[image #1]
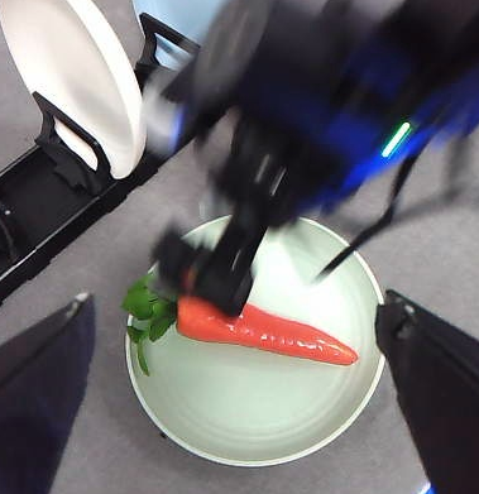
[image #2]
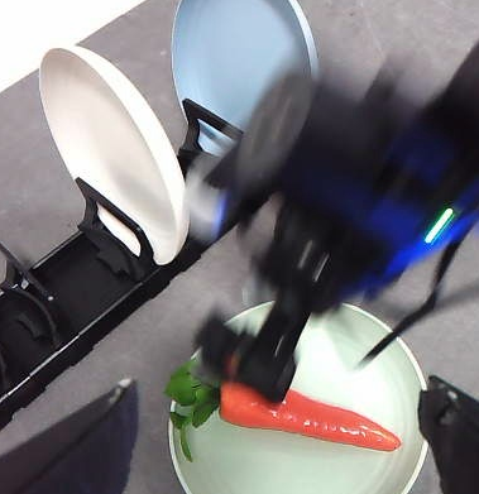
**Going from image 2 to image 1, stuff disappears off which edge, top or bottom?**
top

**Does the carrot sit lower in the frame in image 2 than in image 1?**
yes

